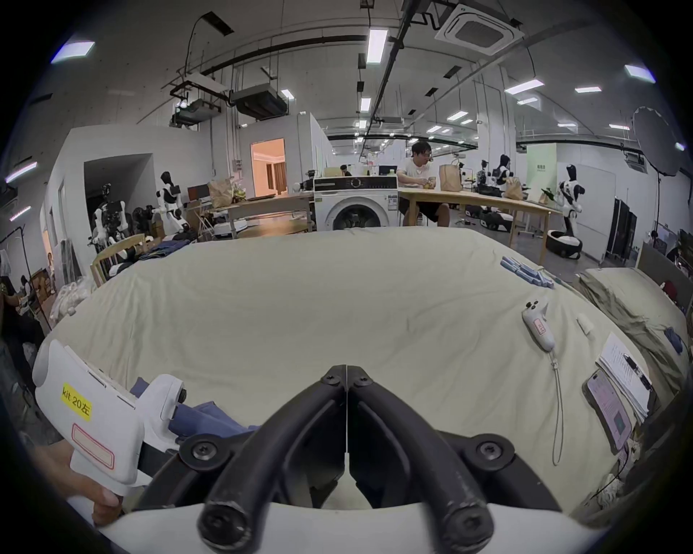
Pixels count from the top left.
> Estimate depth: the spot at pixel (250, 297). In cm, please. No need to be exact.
I'd say 44 cm.
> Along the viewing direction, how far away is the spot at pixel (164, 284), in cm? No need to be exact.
52 cm from the camera.
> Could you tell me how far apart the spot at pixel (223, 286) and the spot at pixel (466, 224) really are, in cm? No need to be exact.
Best guess: 445 cm.
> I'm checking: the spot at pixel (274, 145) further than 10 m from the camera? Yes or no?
no
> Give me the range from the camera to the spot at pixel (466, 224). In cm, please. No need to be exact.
Around 373 cm.
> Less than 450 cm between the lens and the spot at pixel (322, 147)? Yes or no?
no
